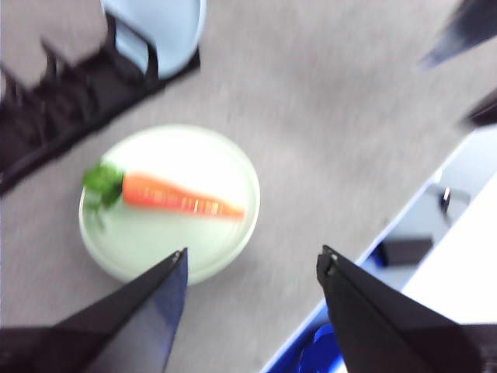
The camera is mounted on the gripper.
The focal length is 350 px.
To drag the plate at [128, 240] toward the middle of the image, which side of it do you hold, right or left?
right
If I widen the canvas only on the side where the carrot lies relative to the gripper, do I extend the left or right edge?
left
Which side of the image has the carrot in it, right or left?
left
